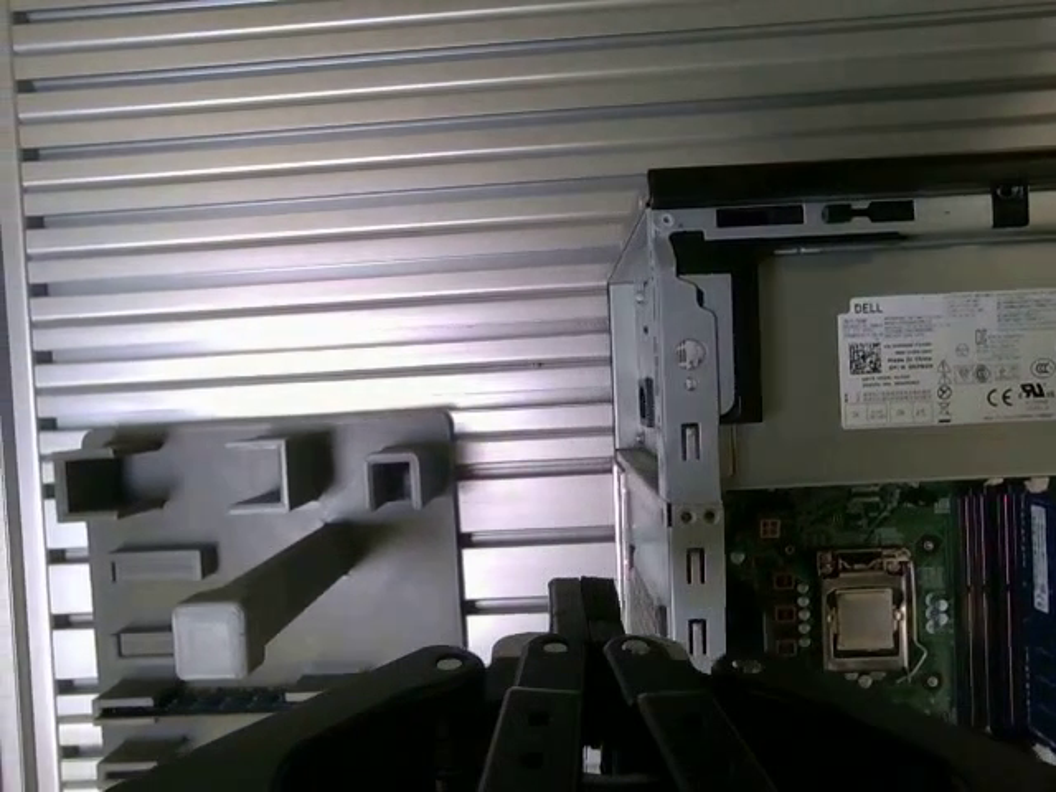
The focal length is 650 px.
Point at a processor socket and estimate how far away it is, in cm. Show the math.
Pixel: (867, 584)
Edge pixels: (864, 548), (864, 672)
Size in pixels = 672 - 548 = 124 px
Actual size ~ 6.8 cm
Distance from the camera = focal length * actual size / size in pixels = 650 * 6.8 / 124 = 35.6 cm
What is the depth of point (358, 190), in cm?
37.0
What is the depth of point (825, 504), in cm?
35.3
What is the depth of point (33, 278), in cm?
38.3
